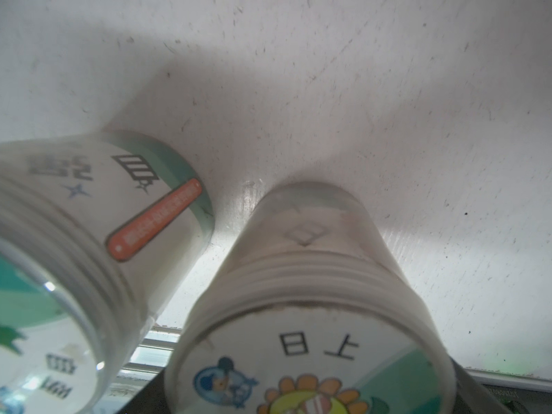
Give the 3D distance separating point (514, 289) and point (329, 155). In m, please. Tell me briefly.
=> 0.156 m or so.
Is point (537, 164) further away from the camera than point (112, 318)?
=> yes
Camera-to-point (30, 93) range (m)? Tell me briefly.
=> Estimated at 0.127 m.
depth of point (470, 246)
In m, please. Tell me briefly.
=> It's roughly 0.134 m from the lens.
